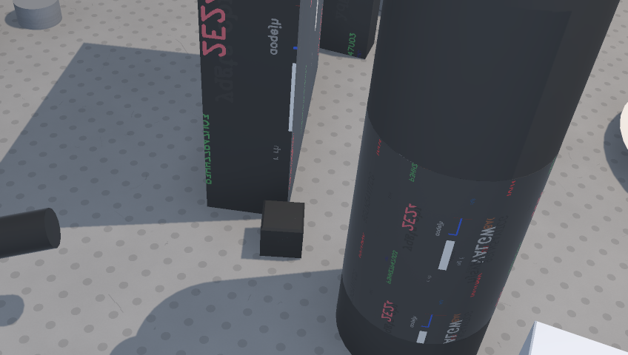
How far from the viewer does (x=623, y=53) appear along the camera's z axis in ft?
2.192

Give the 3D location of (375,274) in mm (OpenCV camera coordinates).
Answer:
(31, 48, 343)

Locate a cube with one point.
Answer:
(282, 229)

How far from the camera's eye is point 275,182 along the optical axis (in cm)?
45.3

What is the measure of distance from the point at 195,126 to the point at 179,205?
0.088 metres

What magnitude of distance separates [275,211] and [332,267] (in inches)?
2.01

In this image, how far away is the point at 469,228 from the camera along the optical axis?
0.300m

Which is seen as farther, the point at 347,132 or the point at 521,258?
the point at 347,132

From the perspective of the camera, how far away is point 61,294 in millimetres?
414

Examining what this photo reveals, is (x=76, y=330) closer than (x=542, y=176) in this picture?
No

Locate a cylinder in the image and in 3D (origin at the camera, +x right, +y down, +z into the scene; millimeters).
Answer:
(38, 13), at (-245, -146, 616)

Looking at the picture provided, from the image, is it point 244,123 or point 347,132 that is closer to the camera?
point 244,123

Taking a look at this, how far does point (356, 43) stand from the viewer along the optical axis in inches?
24.41

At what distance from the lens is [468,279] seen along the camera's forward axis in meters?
0.325

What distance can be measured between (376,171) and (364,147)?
15 millimetres

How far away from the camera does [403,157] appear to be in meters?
0.289

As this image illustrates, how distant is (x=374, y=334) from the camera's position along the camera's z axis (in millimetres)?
370

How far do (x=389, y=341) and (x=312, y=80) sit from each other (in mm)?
256

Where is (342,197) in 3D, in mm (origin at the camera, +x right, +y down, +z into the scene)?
(20, 14, 493)
